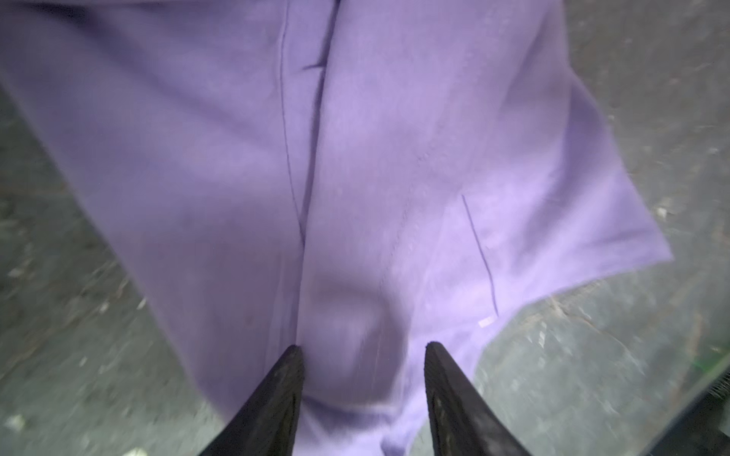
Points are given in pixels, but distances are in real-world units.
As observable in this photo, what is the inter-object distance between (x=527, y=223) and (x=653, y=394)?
0.195m

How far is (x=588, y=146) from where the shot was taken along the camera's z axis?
127 mm

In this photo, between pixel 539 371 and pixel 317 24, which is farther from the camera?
pixel 539 371

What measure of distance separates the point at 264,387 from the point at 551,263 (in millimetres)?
140

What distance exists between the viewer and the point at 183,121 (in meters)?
0.090

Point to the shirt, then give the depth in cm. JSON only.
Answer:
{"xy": [394, 158], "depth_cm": 10.5}

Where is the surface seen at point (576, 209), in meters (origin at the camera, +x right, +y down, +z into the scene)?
(0.104, -0.004, 0.125)

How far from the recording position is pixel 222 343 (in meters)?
0.101

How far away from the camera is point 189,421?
101 mm

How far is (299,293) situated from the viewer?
10.7cm

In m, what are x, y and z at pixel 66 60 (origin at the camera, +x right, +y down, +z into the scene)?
(-0.094, -0.046, 0.080)

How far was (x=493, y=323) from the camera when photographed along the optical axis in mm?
134

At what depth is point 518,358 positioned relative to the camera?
148 mm

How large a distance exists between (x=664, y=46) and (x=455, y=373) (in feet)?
0.752

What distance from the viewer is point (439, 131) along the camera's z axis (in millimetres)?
107

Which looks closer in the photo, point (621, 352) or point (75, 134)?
point (75, 134)

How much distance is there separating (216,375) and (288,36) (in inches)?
4.95

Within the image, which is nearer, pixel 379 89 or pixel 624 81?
pixel 379 89
